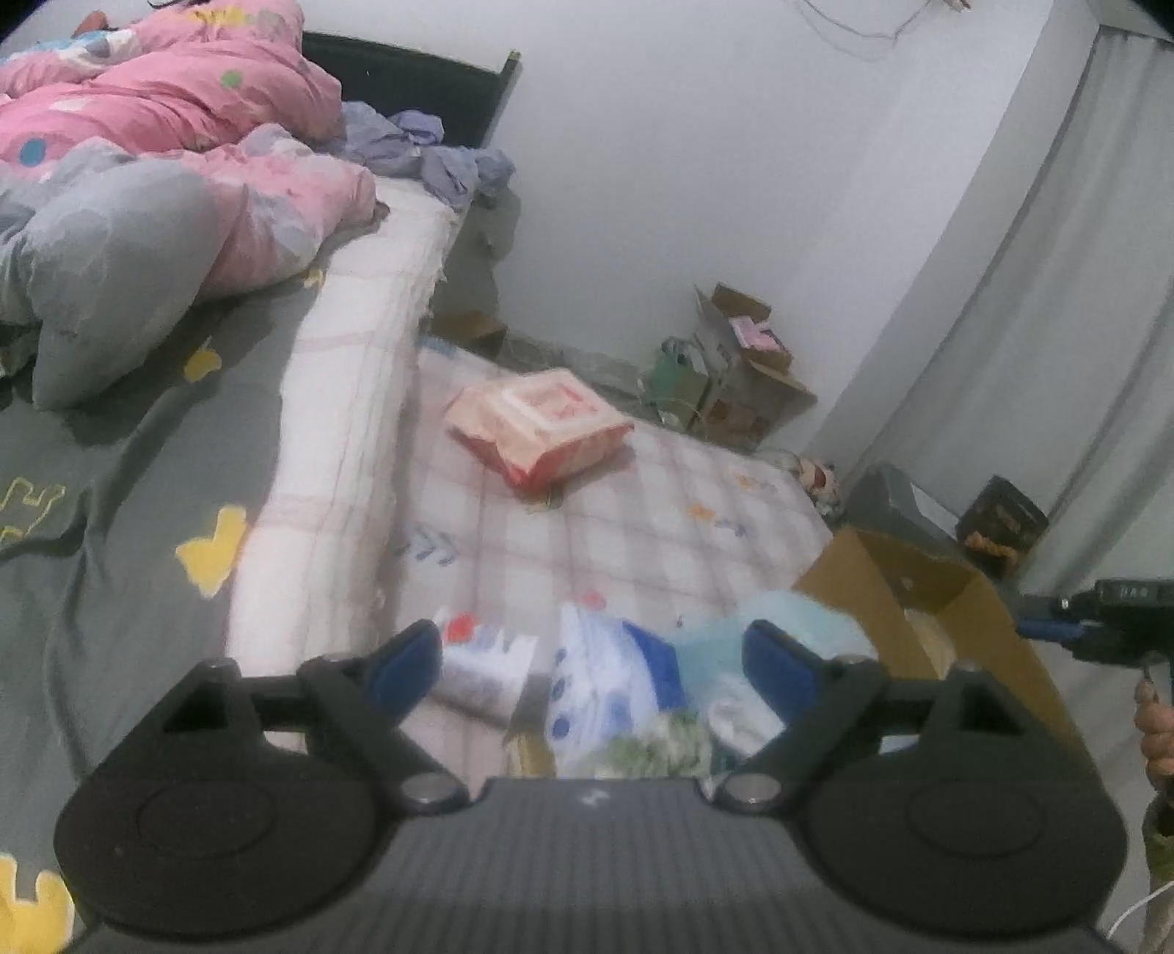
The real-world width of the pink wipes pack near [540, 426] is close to 13.1 cm.
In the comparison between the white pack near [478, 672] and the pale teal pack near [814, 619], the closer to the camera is the white pack.
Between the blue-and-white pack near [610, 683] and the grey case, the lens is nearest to the blue-and-white pack.
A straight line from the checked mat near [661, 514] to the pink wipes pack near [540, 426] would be 16.0 cm long.
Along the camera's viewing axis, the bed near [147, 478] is 25.7 cm out.
